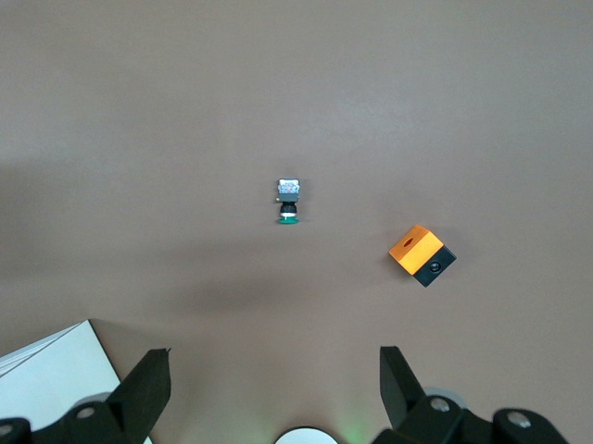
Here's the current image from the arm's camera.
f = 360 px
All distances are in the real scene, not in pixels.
### Work out how far point (139, 333) is from point (571, 236). Tell me briefly.
roughly 82.4 cm

### Say the depth of point (571, 236). Tell me briefly.
About 64.2 cm.

### What's the camera's distance to point (292, 252)? Tell me briefly.
It's roughly 65.9 cm from the lens.

### Now find how far point (108, 324) is from point (292, 252). Tell me briefly.
38.4 cm

### What depth does the camera see point (203, 363) at? Tell me briefly.
About 69.6 cm from the camera.

### Please tell me the depth of point (108, 324) as seen from the camera. Tell me briefly.
Around 68.8 cm.

